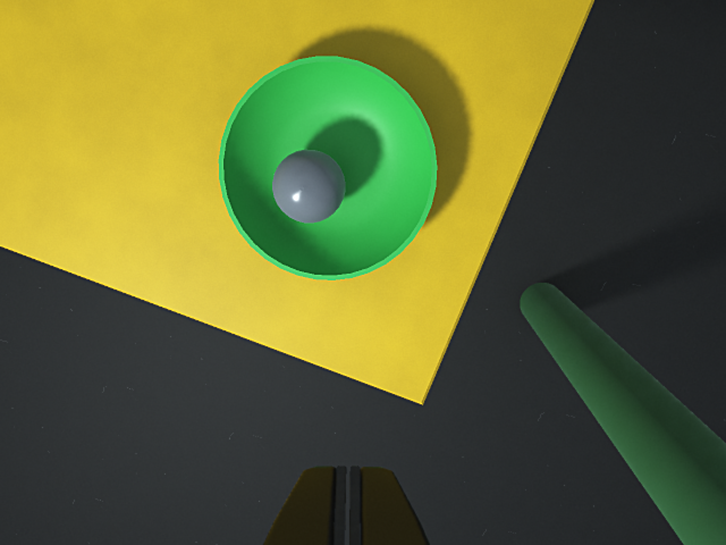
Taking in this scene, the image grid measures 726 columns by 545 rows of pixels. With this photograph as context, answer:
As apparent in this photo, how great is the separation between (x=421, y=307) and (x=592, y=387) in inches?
17.92

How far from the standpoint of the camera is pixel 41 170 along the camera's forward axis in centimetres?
36.2

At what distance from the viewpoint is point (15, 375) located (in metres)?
1.31

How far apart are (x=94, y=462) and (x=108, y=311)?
0.39 meters

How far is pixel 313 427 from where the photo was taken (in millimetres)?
1277

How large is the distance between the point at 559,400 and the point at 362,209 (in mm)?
1021

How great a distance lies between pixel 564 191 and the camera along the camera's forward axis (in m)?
1.12

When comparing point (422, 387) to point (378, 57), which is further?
point (422, 387)

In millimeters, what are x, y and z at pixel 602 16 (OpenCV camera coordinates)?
(456, -486, 1045)

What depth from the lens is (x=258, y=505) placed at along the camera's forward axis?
1.33 meters

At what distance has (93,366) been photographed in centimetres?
129.2

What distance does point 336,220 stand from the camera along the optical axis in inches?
13.72

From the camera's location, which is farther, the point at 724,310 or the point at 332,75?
the point at 724,310

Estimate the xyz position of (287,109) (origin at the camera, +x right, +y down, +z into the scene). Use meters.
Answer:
(-0.045, -0.098, 0.331)

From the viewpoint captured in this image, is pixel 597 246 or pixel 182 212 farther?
pixel 597 246

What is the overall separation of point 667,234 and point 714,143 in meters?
0.19

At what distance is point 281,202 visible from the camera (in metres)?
0.31

